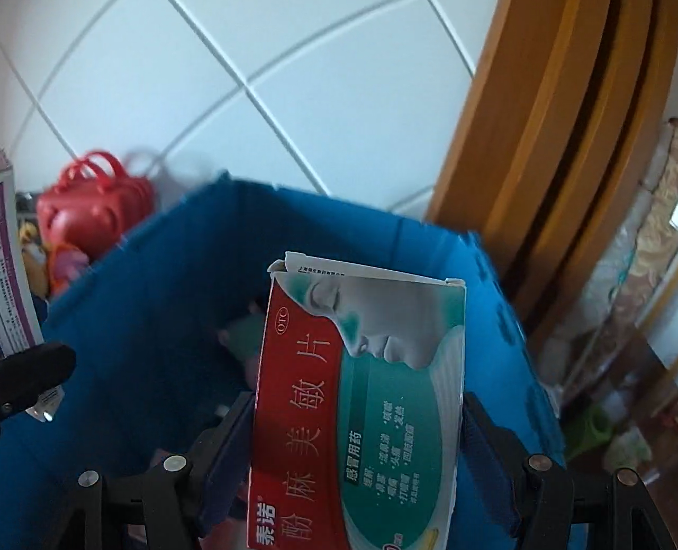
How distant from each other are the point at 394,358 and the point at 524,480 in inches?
2.39

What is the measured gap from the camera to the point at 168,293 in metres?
0.335

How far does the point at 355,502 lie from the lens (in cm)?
8.9

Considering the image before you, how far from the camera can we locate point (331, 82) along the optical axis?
0.539 m

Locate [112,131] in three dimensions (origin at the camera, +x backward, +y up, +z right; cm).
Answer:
(-53.2, 32.3, -49.3)

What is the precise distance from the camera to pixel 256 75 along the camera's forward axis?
20.49 inches

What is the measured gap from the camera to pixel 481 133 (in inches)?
20.16

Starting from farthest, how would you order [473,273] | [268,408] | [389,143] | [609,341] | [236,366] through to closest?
[609,341], [389,143], [236,366], [473,273], [268,408]

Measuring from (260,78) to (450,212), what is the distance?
450 mm

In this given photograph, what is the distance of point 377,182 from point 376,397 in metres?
0.602

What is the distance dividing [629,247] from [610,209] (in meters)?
0.179

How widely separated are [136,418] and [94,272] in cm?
16.7

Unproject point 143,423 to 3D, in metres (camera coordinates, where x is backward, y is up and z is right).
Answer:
(-0.289, -0.158, -0.223)

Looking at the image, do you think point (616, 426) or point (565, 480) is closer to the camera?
point (565, 480)

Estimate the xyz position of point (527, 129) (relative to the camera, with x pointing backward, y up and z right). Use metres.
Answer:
(-0.493, 0.282, 0.342)

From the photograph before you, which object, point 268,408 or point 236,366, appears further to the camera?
point 236,366

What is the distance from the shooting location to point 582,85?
0.402 metres

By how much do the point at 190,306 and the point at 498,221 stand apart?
1.830 ft

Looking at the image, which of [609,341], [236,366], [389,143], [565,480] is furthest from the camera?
[609,341]

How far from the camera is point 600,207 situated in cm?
55.7

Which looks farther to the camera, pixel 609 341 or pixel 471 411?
pixel 609 341

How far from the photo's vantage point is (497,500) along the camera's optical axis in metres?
0.065

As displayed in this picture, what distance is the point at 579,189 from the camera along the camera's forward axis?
530 millimetres
